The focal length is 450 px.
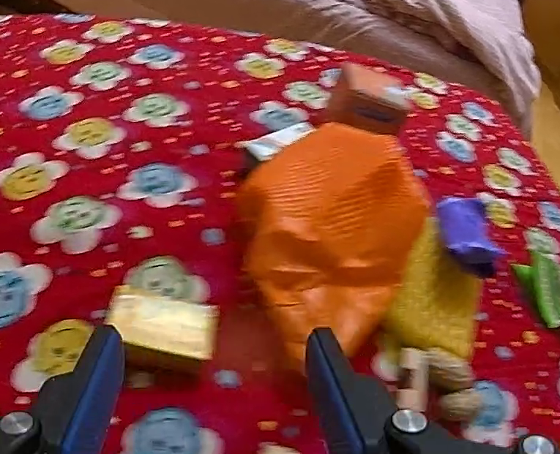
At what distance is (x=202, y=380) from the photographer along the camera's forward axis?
6.93 inches

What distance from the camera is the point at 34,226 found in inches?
7.79

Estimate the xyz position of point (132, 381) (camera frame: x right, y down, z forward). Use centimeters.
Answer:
(-5.8, 6.3, 16.8)

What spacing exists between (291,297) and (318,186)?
0.053 m

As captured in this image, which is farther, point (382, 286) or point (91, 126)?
point (91, 126)

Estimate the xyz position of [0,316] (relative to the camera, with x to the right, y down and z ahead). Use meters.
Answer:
(-0.119, 0.040, 0.164)

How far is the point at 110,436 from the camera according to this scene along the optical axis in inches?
5.89

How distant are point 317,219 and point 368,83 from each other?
0.130 meters

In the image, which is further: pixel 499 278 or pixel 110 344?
pixel 499 278

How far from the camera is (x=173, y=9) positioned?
1031mm

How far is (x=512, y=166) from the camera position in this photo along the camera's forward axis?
374mm

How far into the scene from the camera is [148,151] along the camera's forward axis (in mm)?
258

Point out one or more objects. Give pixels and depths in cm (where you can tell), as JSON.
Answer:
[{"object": "orange bag", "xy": [329, 221], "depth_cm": 19.8}, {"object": "green packet", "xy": [559, 286], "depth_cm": 27.4}, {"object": "yellow foam net", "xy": [435, 301]}, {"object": "orange carton", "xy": [369, 104], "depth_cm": 27.6}, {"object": "small gold box", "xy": [164, 330], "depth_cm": 17.0}, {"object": "purple wrapper", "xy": [468, 232], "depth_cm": 23.4}]

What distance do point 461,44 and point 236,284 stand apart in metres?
0.843

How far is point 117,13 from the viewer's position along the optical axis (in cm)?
112.3

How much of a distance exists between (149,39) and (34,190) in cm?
19.9

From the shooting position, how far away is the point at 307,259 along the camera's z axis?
0.195 meters

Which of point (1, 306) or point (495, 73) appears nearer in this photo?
point (1, 306)
